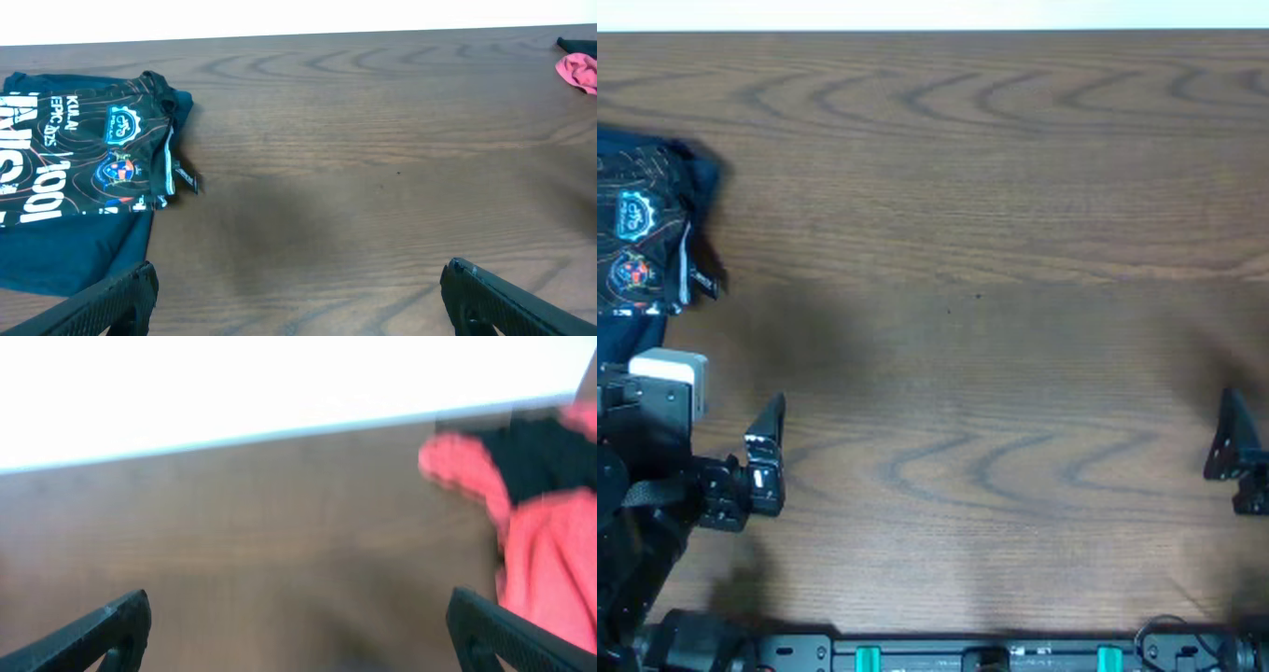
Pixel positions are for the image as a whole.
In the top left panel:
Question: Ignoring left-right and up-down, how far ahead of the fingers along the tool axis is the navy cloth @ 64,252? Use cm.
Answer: 15.6

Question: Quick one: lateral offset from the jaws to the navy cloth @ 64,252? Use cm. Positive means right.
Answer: -23.1

